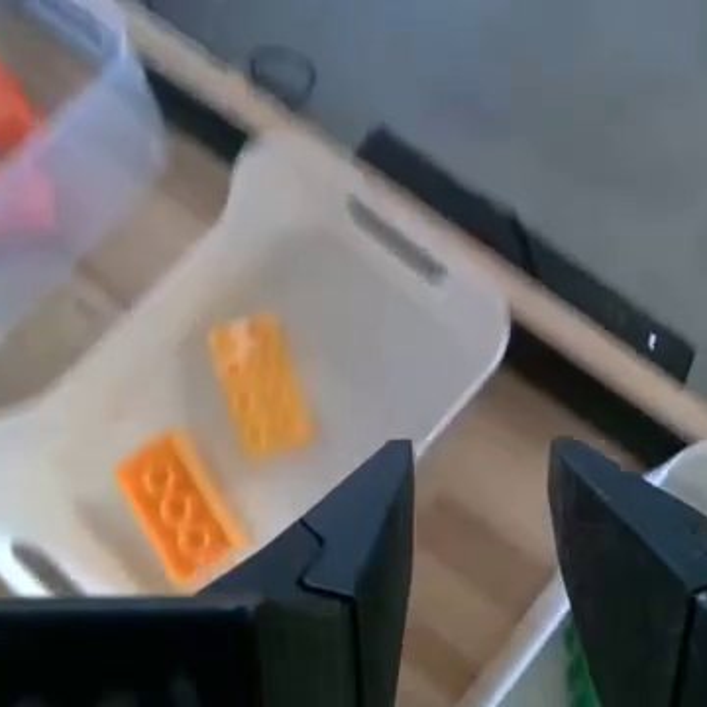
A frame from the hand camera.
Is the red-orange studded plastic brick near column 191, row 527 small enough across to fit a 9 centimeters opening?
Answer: yes
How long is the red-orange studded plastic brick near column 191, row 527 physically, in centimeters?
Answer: Best guess, 6.1 centimeters.
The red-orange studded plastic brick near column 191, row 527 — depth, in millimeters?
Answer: About 281 millimeters from the camera.
